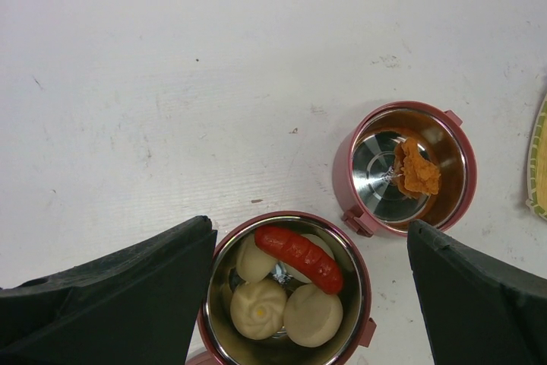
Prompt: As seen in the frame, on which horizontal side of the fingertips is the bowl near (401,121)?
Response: right

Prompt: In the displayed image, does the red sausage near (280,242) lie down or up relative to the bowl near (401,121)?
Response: down

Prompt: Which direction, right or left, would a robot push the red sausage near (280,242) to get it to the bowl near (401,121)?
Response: right

